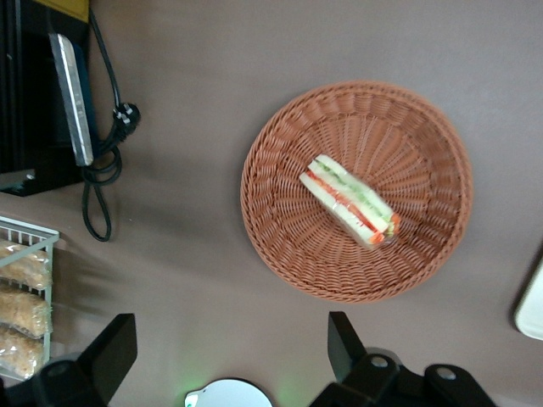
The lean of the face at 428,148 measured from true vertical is 32 deg.
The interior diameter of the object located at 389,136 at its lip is 0.273m.
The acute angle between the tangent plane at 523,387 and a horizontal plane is 0 deg.
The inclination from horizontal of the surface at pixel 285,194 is 1 deg.
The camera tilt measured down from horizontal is 73 deg.
